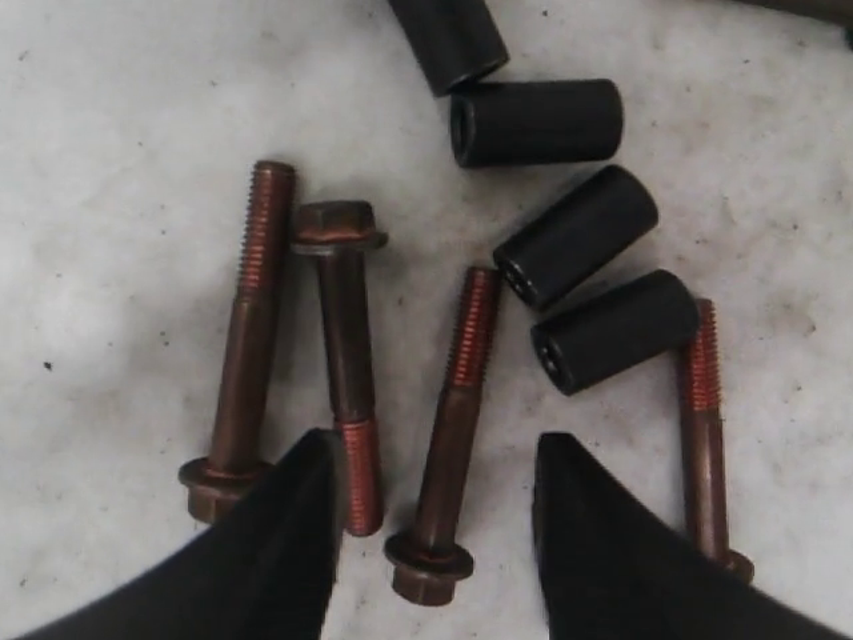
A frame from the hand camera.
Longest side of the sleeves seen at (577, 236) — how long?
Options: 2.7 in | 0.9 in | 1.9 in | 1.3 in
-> 1.3 in
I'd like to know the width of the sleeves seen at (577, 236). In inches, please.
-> 0.6 in
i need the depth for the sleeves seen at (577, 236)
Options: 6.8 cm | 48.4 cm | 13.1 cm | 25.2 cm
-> 13.1 cm
